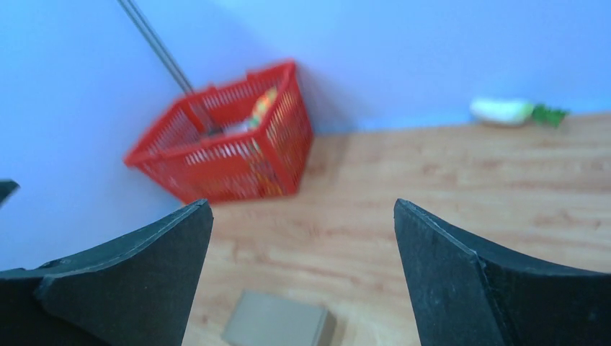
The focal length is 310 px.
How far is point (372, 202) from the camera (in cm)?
68.4
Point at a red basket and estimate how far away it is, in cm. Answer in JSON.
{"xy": [245, 166], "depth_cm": 73.4}
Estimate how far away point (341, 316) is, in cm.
53.1
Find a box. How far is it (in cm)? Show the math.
Position in the image: (272, 321)
Edge pixels: (230, 318), (333, 318)
Size in pixels = 333 - 230 = 103 px
True size ≈ 19.0 cm
Distance from the camera = focal length × true size / size in pixels = 310 × 19.0 / 103 = 57.2 cm
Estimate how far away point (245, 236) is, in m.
0.77
